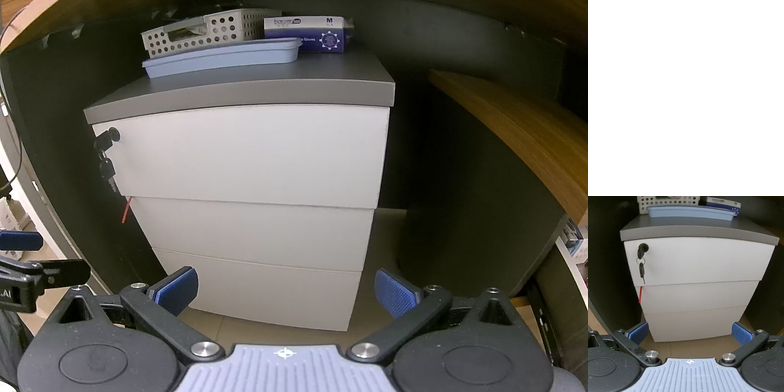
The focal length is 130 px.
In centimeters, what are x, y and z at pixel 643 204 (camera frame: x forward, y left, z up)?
(32.8, 14.0, 28.5)

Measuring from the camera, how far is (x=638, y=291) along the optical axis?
34.9cm

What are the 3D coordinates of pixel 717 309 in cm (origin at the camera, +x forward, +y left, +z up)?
(46.0, -11.4, -5.7)

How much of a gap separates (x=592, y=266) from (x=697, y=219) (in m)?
0.282

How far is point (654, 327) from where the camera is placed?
0.502 metres

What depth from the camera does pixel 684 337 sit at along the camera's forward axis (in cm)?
58.7

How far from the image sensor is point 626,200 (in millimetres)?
385

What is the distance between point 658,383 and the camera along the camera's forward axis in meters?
0.044

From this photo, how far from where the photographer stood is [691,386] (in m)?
0.043

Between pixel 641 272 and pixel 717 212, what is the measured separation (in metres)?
0.250

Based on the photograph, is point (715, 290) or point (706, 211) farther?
point (715, 290)

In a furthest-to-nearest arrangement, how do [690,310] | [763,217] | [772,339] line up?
[763,217] → [690,310] → [772,339]

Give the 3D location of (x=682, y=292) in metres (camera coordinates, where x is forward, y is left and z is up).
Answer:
(0.378, 0.010, 0.005)

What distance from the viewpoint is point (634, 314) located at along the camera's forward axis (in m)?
0.596

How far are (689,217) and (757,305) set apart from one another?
1.872 feet

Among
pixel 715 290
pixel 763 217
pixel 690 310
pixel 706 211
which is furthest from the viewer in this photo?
pixel 763 217

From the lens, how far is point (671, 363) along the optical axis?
0.191 feet

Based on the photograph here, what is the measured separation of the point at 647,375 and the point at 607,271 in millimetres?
361

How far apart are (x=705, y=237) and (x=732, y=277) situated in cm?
15.0

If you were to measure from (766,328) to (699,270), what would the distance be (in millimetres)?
507

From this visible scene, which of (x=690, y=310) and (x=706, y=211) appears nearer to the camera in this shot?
(x=706, y=211)

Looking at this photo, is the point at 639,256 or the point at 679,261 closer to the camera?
the point at 639,256

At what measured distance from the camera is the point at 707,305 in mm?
435
